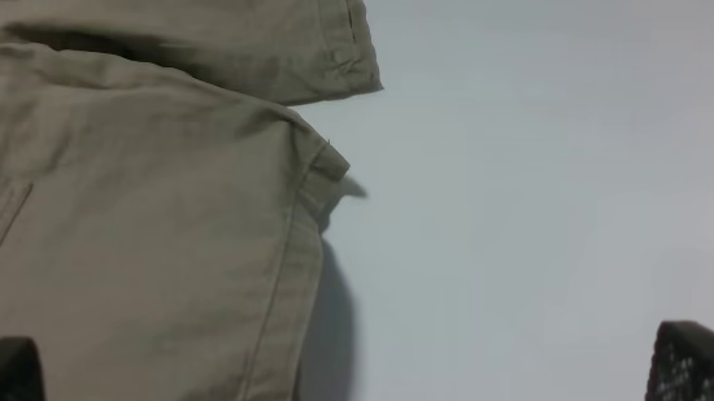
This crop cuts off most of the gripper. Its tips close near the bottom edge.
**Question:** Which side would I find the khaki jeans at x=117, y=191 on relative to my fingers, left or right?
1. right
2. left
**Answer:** 2.

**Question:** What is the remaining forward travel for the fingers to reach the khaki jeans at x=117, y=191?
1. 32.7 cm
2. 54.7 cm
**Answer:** 1.

